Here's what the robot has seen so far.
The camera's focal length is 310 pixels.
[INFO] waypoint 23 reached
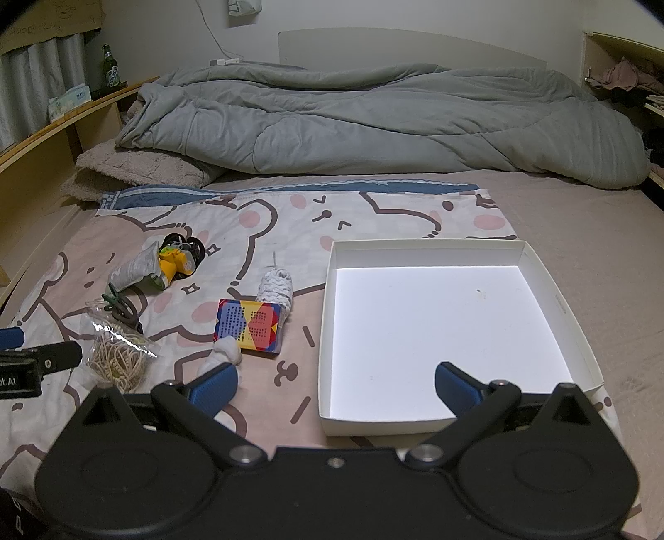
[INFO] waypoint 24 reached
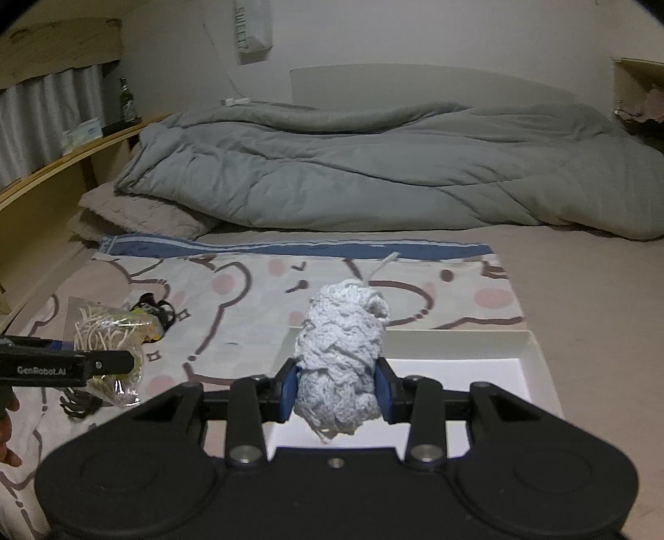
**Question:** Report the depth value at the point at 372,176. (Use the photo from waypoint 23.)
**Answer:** 744 millimetres

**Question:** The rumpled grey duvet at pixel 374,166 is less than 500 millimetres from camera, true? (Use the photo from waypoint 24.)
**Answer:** no

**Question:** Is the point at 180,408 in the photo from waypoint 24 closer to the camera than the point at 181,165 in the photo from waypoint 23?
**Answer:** yes

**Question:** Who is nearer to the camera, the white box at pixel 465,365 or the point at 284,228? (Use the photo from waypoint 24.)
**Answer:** the white box at pixel 465,365

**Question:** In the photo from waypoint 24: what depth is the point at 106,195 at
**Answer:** 662 millimetres

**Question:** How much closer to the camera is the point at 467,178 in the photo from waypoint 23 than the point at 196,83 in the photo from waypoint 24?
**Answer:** 283 millimetres

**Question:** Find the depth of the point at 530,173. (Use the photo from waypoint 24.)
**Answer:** 625 millimetres

